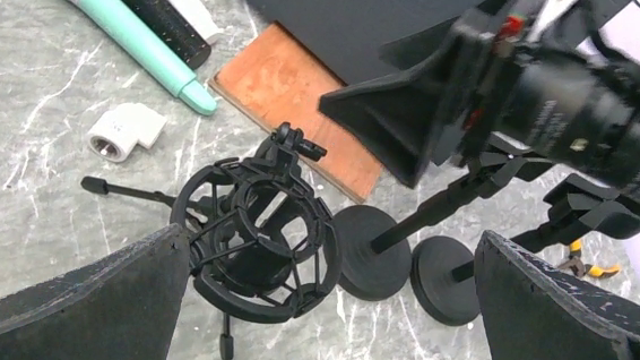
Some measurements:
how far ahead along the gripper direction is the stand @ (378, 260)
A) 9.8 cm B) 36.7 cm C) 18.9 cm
C)
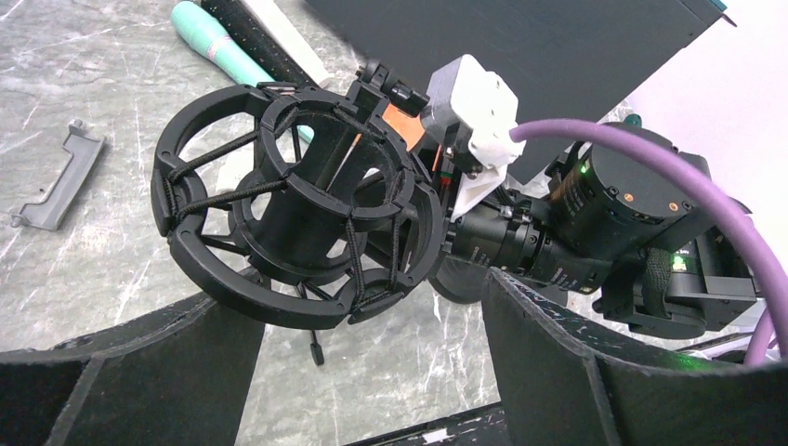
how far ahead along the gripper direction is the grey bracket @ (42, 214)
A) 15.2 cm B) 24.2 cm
A)
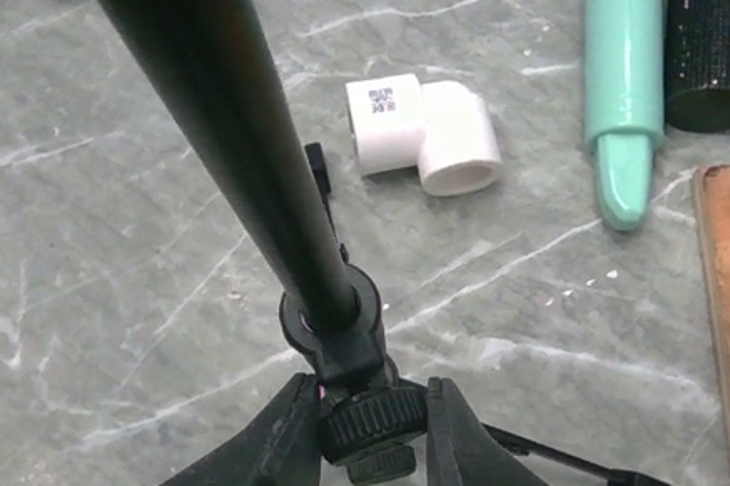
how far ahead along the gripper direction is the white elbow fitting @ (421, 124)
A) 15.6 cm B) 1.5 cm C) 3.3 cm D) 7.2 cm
A)
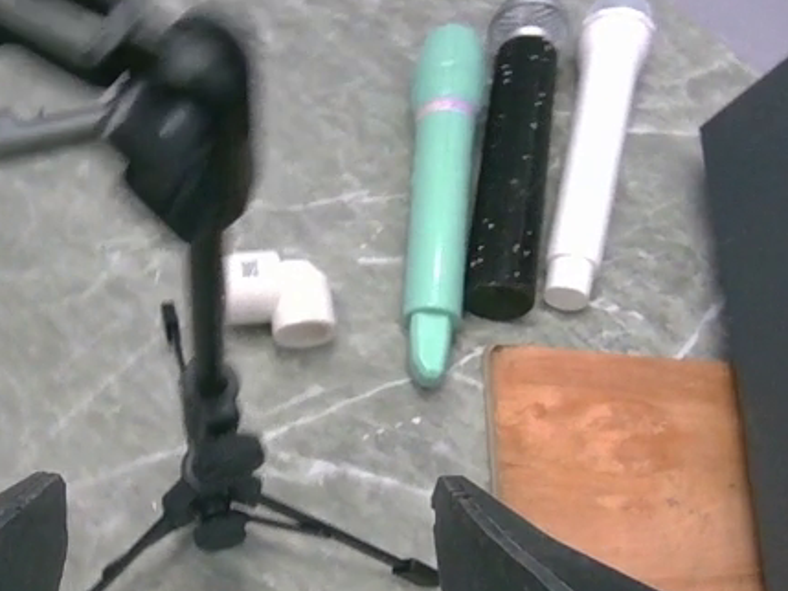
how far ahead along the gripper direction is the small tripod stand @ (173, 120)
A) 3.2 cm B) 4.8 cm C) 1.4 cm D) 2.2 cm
A)
